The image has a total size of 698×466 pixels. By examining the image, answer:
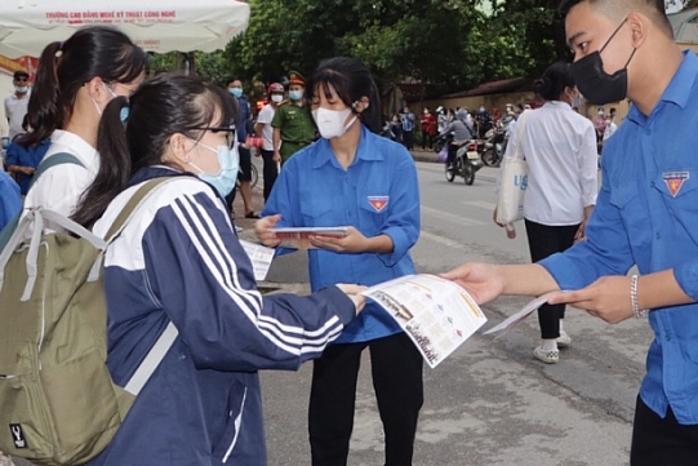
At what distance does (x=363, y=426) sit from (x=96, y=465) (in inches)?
121

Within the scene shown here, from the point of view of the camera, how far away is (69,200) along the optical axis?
2.72 meters

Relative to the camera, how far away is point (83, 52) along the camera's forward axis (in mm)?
3003

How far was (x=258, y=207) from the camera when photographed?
609 inches

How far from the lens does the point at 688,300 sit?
2039mm

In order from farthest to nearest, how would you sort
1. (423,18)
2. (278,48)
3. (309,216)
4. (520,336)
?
(278,48) > (423,18) > (520,336) > (309,216)

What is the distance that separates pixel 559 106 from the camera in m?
5.97

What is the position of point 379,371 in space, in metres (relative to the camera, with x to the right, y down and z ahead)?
(0.12, 0.51, 3.63)

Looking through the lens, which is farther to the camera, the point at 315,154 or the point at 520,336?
the point at 520,336

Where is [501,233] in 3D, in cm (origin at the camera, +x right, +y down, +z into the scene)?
(185, 0, 1181)

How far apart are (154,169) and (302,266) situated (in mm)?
7556

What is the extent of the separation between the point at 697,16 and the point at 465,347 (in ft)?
83.8

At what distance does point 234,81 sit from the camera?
15426mm

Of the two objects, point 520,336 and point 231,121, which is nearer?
point 231,121

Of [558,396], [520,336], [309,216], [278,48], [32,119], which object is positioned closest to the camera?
[32,119]

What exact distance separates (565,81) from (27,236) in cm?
436

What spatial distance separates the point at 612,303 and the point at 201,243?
3.08 feet

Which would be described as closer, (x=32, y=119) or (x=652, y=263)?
(x=652, y=263)

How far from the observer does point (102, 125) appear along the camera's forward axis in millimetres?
2337

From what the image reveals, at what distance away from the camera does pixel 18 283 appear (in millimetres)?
2029

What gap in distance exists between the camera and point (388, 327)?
11.4ft

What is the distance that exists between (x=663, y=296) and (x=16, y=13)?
7918 mm

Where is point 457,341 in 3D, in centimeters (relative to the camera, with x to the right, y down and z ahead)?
(25, 25, 223)
